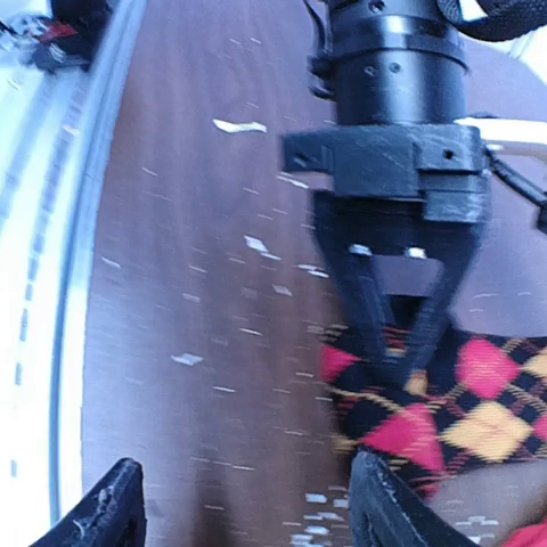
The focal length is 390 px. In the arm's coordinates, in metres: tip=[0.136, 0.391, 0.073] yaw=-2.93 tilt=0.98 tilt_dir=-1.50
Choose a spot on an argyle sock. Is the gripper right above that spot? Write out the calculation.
Argyle sock: at (496, 399)
Spot straight below the gripper: (217, 481)
Offset right in the image ≈ 0.148 m
Offset up in the image ≈ 0.027 m
Image right, in the arm's axes = (cos(yaw), sin(yaw)) = (cos(-2.93), sin(-2.93)) = (-0.978, -0.210)
Image up, in the arm's axes = (-sin(yaw), cos(yaw)) = (0.210, -0.978)
Move = offset right × image right + offset up × image up = 0.148 × (-0.978, -0.210) + 0.027 × (0.210, -0.978) = (-0.139, -0.057) m
Goal = tip + move = (0.136, 0.391) + (-0.139, -0.057) = (-0.003, 0.334) m
Length of the move = √((-0.139)² + (-0.057)²) = 0.150 m
Lined up (within 0.02 m)? 0.150 ≥ 0.02, so no
